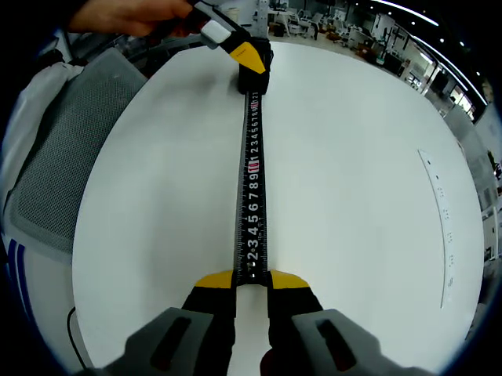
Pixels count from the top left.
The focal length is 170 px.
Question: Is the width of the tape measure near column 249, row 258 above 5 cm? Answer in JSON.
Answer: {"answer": false}

